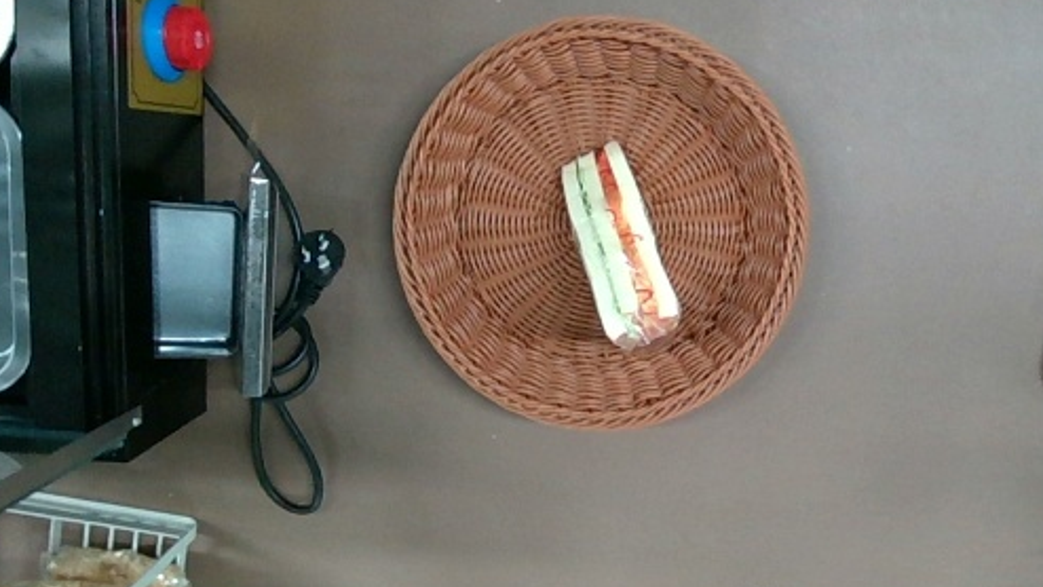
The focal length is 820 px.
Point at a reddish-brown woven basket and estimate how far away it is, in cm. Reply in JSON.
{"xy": [473, 222], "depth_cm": 61.8}
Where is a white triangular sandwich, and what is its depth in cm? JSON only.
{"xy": [621, 248], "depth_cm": 54.2}
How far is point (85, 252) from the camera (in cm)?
49.7
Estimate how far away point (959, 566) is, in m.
0.681
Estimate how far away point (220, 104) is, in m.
0.605
